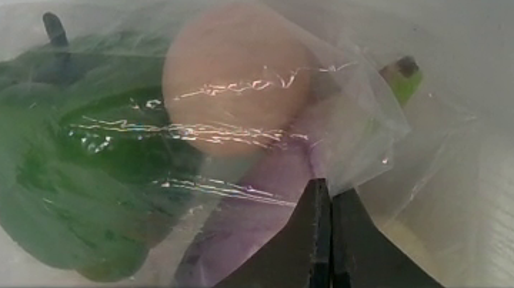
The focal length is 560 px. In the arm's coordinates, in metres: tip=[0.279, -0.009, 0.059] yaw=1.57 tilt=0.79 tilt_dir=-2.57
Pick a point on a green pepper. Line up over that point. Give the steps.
Green pepper: at (64, 141)
Where the gripper would land: (379, 165)
Gap right in the image ≈ -0.101 m
Gap up in the image ≈ 0.004 m
Image right, in the arm's axes = (cos(yaw), sin(yaw)) = (cos(1.57), sin(1.57)) = (0.001, 1.000)
Image up, in the arm's axes = (-sin(yaw), cos(yaw)) = (-1.000, 0.001)
Move = gap right × image right + gap up × image up = -0.101 × (0.001, 1.000) + 0.004 × (-1.000, 0.001) = (-0.004, -0.101) m
Goal = tip + move = (0.279, -0.009) + (-0.004, -0.101) = (0.275, -0.110) m
Distance to move = √((-0.004)² + (-0.101)²) = 0.101 m
Lined up before moving (within 0.02 m)? 0.101 ≥ 0.02, so no
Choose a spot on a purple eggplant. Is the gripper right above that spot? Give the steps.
Purple eggplant: at (254, 208)
Where the gripper would land: (379, 165)
Gap right in the image ≈ -0.039 m
Gap up in the image ≈ -0.017 m
Image right, in the arm's axes = (cos(yaw), sin(yaw)) = (cos(1.57), sin(1.57)) = (0.001, 1.000)
Image up, in the arm's axes = (-sin(yaw), cos(yaw)) = (-1.000, 0.001)
Move = gap right × image right + gap up × image up = -0.039 × (0.001, 1.000) + (-0.017) × (-1.000, 0.001) = (0.017, -0.039) m
Goal = tip + move = (0.279, -0.009) + (0.017, -0.039) = (0.296, -0.048) m
Distance to move = √(0.017² + (-0.039)²) = 0.043 m
Lined up (within 0.02 m)? 0.043 ≥ 0.02, so no
